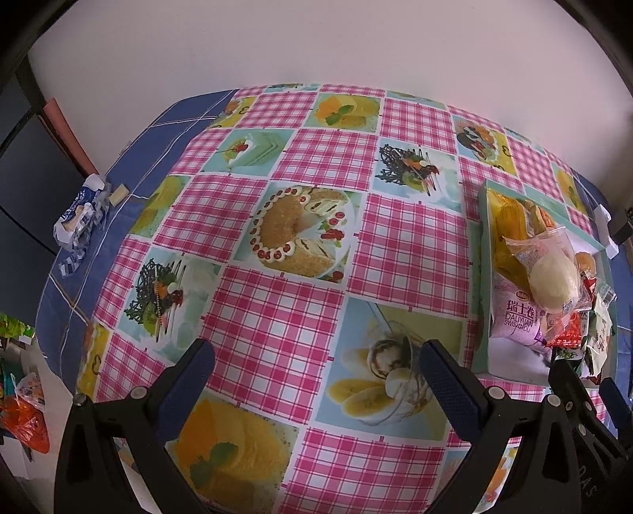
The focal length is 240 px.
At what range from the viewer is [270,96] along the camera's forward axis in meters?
0.378

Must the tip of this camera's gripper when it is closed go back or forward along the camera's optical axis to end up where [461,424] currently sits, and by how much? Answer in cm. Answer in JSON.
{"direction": "back", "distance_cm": 6.9}

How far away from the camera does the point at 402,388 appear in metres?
0.174

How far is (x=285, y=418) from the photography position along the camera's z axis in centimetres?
17.0

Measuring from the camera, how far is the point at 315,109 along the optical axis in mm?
343

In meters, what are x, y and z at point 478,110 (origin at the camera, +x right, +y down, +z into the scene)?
(0.316, -0.311, 0.311)

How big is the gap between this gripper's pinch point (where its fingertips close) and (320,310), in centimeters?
7.8

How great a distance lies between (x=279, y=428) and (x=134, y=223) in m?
0.326

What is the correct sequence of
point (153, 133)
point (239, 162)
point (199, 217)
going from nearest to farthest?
point (199, 217) → point (239, 162) → point (153, 133)

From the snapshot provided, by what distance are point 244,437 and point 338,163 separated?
1.029 feet

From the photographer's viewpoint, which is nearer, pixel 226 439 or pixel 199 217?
pixel 226 439

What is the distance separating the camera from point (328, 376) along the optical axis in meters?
0.184

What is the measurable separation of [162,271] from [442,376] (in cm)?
28.0

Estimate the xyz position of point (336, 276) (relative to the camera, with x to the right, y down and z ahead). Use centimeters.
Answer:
(1.9, 0.5, 22.0)

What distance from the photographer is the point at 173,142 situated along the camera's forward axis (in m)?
0.362

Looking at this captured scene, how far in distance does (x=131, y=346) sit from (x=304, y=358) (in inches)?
7.68

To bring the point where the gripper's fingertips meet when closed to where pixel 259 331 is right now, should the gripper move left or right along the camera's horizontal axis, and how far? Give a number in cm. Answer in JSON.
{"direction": "left", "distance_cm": 4.9}

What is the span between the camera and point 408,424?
0.522 feet

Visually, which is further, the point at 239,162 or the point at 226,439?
the point at 239,162

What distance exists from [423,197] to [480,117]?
292 mm

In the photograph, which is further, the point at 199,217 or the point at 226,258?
the point at 199,217

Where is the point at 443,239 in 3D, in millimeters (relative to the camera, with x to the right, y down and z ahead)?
(133, -34, 228)

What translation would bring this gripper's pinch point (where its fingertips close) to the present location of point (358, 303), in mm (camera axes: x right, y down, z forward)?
(38, -7, 78)

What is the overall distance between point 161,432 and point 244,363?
14.4 centimetres

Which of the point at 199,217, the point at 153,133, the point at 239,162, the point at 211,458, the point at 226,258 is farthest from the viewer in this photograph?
the point at 153,133

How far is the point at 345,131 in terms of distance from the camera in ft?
1.030

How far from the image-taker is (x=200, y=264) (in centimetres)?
23.8
